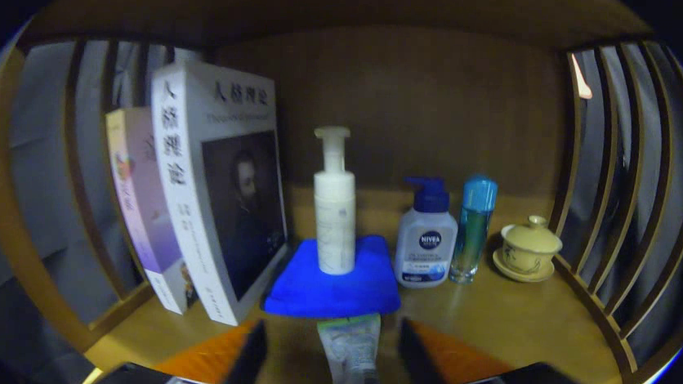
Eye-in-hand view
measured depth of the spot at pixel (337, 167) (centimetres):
26.5
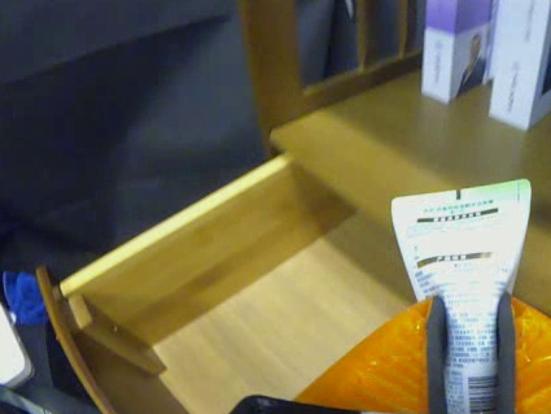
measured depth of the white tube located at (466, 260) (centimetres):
14.1
